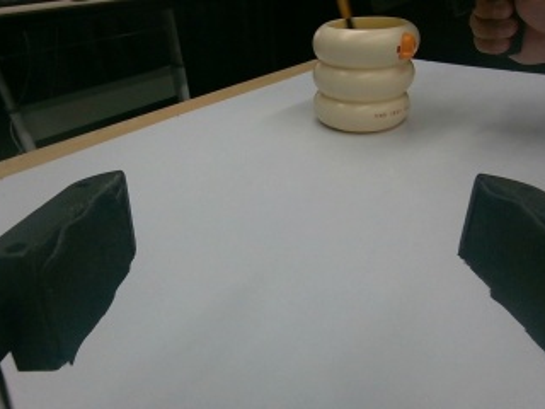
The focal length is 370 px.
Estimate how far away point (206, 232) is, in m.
0.267
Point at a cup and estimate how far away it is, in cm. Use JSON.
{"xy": [367, 77], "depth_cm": 35.0}
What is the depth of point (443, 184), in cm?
30.0
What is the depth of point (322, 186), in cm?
30.9
